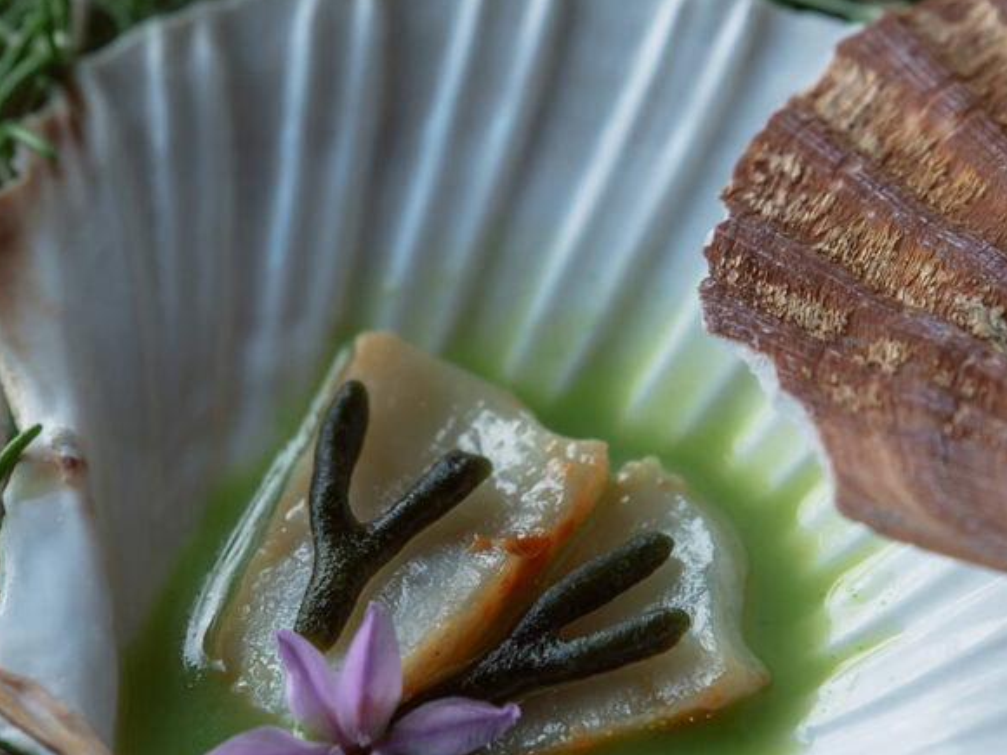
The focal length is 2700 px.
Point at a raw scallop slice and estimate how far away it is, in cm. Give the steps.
Pixel: (447, 554)
Edge pixels: (190, 653), (596, 439)
Span in the image = sqrt((596 - 190)^2 + (653 - 439)^2) = 459 px
Actual span: about 4.2 cm
Distance = focal length * actual span / span in the image = 2700 * 4.2 / 459 = 24.7 cm
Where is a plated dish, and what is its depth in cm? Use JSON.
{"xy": [575, 308], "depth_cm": 27.8}
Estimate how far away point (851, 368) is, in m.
0.233
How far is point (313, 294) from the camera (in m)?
0.276
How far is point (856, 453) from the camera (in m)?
0.224
